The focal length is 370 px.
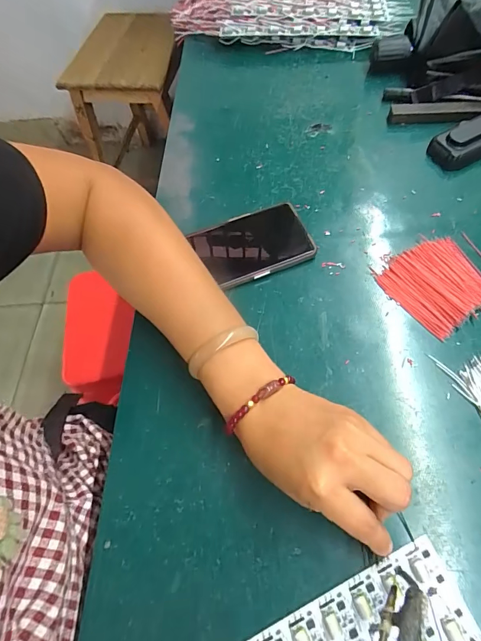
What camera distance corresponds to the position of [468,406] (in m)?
0.30

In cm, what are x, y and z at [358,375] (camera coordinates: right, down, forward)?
(10.5, 4.7, 32.0)

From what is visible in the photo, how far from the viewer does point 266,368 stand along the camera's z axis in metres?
0.29

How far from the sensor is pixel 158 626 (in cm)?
26.5

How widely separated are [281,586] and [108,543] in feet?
0.41

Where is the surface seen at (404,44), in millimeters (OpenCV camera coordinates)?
(232, -389, 474)

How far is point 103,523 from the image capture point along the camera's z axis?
0.29m

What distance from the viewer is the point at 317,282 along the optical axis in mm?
366

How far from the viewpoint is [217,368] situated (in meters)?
0.28

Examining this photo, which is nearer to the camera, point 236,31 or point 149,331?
point 149,331

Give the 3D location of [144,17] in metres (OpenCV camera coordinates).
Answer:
(-0.260, -0.847, 1.014)

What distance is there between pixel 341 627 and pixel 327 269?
0.28 metres

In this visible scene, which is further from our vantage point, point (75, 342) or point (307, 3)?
point (75, 342)

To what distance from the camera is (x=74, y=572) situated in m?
0.31

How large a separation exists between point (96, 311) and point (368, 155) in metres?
0.65

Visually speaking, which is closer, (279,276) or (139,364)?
(139,364)

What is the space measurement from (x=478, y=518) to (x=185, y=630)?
21.6 centimetres

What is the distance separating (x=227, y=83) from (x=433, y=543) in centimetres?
62.5

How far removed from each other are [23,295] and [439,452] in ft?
4.32

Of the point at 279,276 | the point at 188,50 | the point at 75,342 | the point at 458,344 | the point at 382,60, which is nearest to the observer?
the point at 458,344

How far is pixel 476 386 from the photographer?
298 mm

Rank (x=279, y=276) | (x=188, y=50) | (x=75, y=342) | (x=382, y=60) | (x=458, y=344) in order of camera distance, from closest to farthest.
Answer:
(x=458, y=344) < (x=279, y=276) < (x=382, y=60) < (x=188, y=50) < (x=75, y=342)

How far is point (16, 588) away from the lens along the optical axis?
24.8cm
